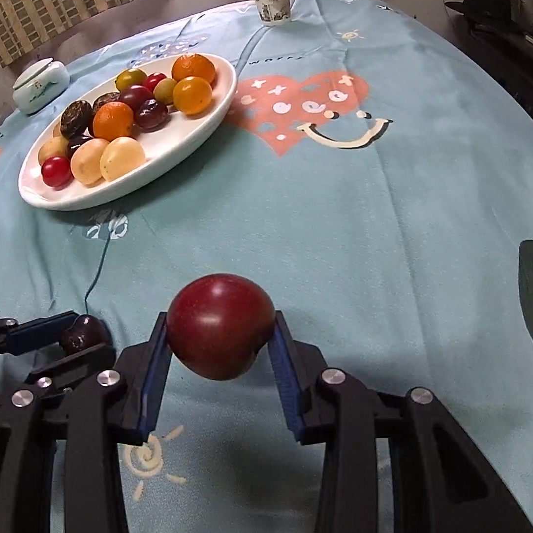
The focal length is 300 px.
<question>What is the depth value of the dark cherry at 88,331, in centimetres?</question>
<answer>16 centimetres.</answer>
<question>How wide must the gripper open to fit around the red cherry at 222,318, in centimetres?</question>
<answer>3 centimetres.</answer>
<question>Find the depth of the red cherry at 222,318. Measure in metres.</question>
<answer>0.09 metres.</answer>
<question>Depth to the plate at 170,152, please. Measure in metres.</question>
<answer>0.20 metres.</answer>
